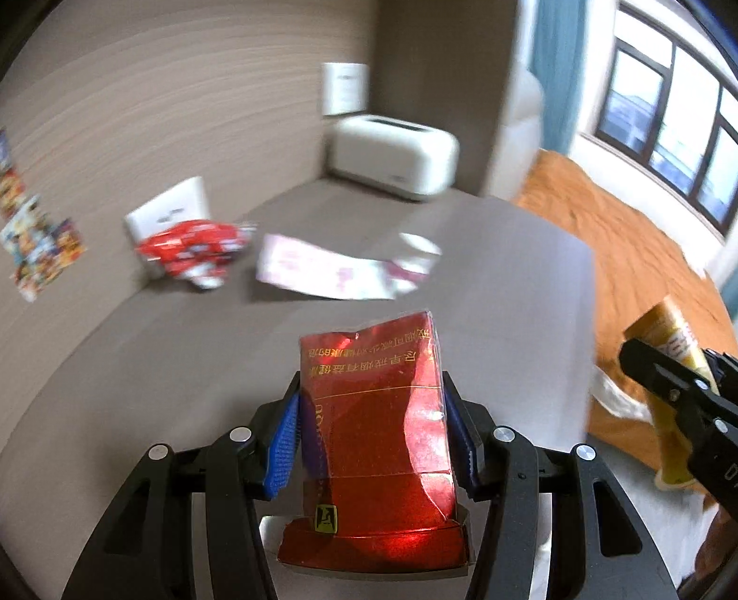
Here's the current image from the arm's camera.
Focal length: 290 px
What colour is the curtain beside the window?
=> Blue-teal
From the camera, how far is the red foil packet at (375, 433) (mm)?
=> 79
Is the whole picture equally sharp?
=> No, the things near the camera are fairly sharp while the background is blurry.
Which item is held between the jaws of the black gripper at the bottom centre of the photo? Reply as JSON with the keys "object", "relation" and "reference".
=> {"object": "shiny red pack", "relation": "between", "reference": "black gripper jaws"}
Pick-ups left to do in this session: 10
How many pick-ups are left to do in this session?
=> There are 10 pick-ups left to do.
